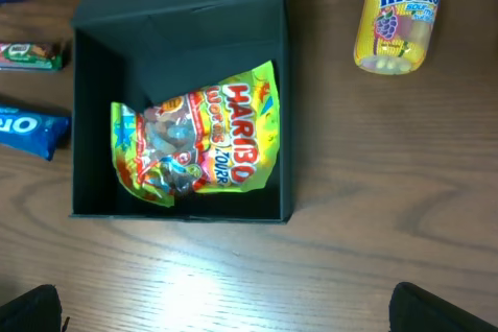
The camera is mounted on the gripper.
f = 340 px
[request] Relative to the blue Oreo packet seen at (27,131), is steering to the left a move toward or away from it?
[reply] toward
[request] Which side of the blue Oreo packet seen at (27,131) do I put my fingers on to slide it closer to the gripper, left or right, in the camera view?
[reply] left
